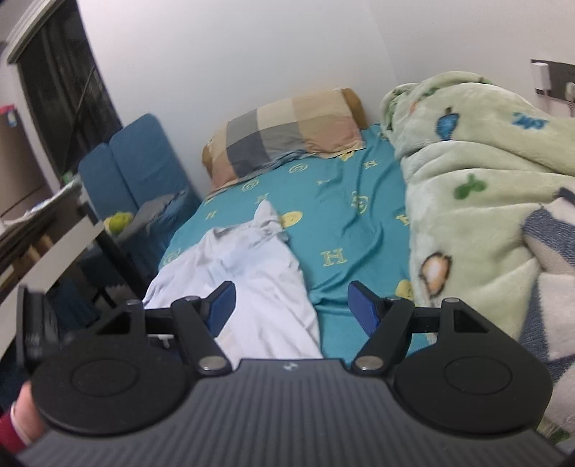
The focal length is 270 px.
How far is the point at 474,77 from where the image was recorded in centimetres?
36.3

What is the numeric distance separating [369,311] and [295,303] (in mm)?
300

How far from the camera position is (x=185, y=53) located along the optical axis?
1.12m

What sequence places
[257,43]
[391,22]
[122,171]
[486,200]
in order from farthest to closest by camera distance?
[122,171] > [257,43] > [391,22] > [486,200]

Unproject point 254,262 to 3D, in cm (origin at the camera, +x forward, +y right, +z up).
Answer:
(50.2, -7.1, -7.0)

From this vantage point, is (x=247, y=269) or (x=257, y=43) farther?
(x=257, y=43)

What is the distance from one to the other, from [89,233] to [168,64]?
982 mm

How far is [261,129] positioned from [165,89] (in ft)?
2.16

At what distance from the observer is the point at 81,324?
38.14 inches

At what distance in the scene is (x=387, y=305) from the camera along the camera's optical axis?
0.320ft

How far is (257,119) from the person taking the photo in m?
1.15

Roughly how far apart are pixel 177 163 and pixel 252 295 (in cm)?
125.2

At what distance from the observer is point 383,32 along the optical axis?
3.340 ft

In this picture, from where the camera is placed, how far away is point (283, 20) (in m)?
1.05

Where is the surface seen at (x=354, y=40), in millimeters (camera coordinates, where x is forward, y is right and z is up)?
(1089, 311, 935)

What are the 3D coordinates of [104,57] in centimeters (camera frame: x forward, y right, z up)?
(107.1, -113.8, 101.8)

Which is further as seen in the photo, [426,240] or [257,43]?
[257,43]

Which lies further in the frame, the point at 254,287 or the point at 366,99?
the point at 366,99

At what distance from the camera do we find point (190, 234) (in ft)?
2.81

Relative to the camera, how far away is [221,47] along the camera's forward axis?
3.669ft

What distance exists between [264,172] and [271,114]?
29.3 cm

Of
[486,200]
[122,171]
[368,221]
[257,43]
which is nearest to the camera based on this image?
[486,200]

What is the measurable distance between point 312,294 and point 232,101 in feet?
3.88
